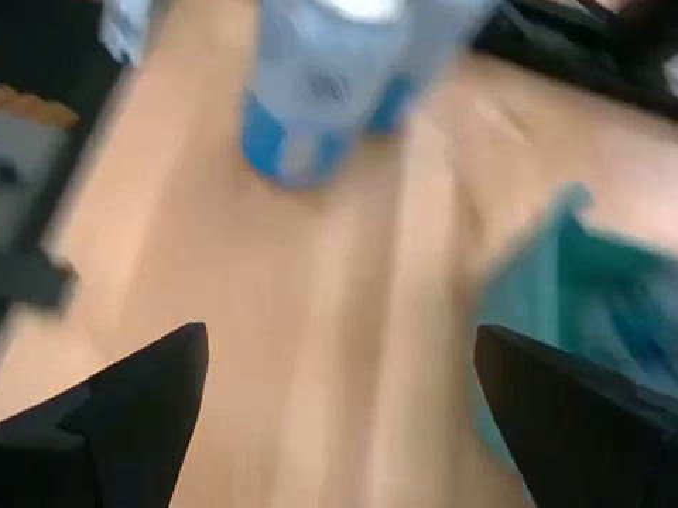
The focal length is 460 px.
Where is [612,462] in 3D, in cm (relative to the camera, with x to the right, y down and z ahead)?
(3.9, 3.0, 6.9)

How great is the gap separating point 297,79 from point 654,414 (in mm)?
174

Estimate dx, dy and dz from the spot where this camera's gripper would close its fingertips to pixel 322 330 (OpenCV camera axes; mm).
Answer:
(-9, 22, 137)

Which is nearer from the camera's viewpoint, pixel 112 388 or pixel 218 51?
pixel 112 388

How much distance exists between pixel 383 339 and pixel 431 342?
1.14 inches

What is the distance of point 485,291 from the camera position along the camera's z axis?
28.8 cm

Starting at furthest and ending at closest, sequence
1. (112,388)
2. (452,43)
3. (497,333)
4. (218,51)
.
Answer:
(218,51) → (452,43) → (497,333) → (112,388)

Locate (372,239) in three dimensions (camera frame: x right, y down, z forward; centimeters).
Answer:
(1.9, -0.9, 27.9)

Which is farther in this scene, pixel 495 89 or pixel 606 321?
pixel 495 89

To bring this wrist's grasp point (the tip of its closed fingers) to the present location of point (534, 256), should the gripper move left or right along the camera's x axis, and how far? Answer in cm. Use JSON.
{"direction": "right", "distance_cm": 9.8}

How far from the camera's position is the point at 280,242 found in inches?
10.20

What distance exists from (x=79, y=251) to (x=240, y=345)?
3.76 inches

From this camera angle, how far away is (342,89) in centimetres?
19.9

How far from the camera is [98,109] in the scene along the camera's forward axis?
257 mm

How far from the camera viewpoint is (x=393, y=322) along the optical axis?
0.261 m

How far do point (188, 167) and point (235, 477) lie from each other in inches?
6.61

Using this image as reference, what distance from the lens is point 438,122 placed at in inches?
13.12

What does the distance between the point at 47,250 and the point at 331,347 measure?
154 mm

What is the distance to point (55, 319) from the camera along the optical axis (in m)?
0.207

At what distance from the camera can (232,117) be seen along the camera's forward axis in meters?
0.282

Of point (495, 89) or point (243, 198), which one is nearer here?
point (243, 198)

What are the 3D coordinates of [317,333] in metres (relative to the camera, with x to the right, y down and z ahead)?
(-0.012, 0.043, 0.245)

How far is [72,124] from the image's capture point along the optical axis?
0.813 ft

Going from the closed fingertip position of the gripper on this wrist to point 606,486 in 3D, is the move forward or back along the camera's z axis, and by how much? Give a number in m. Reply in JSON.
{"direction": "back", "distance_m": 0.039}

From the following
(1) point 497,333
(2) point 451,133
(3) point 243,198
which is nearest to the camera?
(1) point 497,333

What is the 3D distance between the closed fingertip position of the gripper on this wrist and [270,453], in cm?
13.3

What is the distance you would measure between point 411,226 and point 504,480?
0.488 feet
